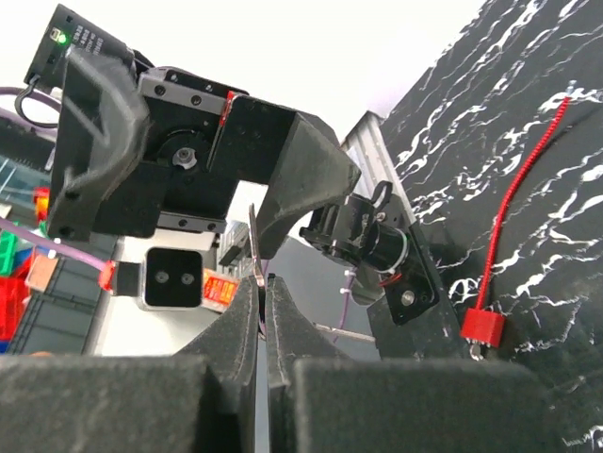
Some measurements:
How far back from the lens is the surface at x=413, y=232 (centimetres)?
That's 56.9 centimetres.

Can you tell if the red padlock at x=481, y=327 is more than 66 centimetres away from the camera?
nope

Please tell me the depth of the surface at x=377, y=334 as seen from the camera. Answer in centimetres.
Estimated at 55.7 centimetres.

